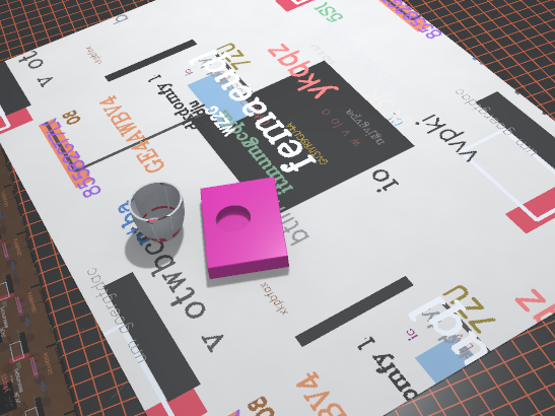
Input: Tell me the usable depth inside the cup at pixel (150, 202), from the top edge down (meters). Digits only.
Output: 0.029
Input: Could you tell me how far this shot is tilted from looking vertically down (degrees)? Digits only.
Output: 42
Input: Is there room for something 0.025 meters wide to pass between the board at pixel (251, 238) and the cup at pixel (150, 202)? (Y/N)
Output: N.
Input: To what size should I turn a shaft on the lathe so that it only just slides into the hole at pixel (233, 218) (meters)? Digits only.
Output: 0.030
